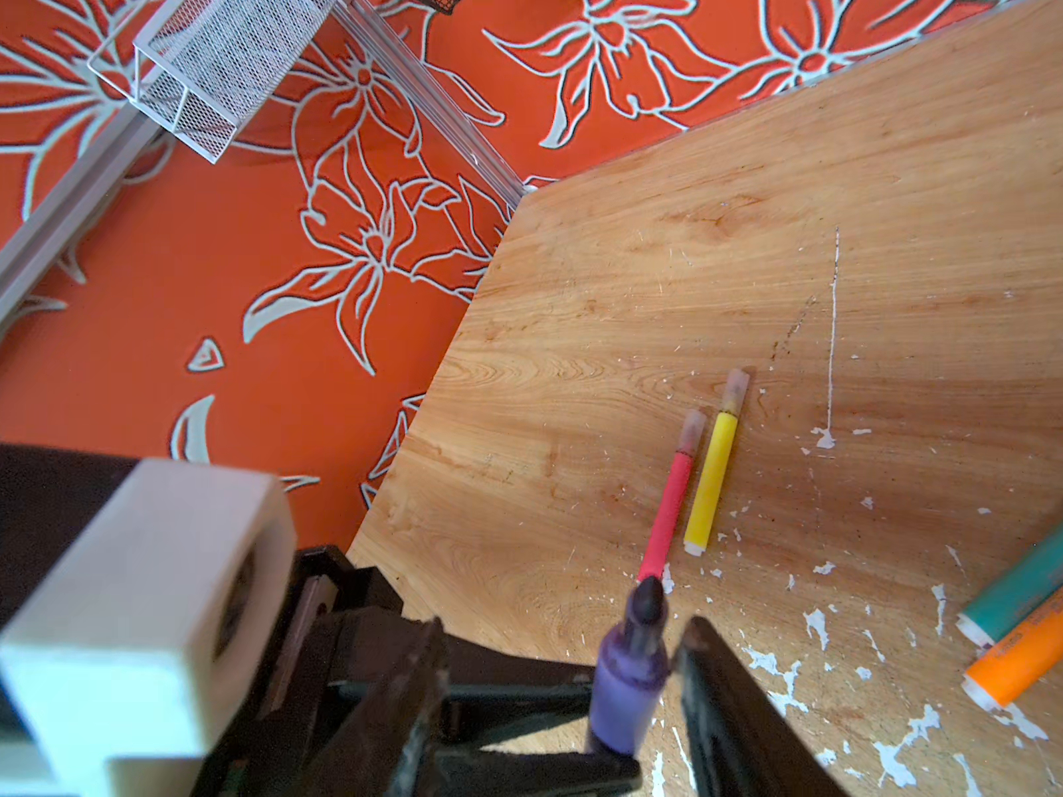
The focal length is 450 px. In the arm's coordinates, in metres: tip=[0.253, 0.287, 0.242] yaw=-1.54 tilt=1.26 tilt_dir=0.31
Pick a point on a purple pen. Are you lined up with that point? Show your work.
Purple pen: at (627, 689)
Where the gripper would land if it went straight down: (598, 651)
Offset right in the picture ≈ 0.006 m
Offset up in the picture ≈ -0.007 m
Picture right, in the arm's axes = (cos(yaw), sin(yaw)) = (cos(-1.54), sin(-1.54)) = (0.031, -1.000)
Picture up, in the arm's axes = (-sin(yaw), cos(yaw)) = (1.000, 0.031)
Move = offset right · picture right + offset up · picture up = 0.006 · (0.031, -1.000) + (-0.007) · (1.000, 0.031) = (-0.007, -0.006) m
New position = tip + move = (0.253, 0.287) + (-0.007, -0.006) = (0.246, 0.281) m
Distance to move = √((-0.007)² + (-0.006)²) = 0.009 m
Lined up (within 0.02 m)? 0.009 < 0.02, so yes
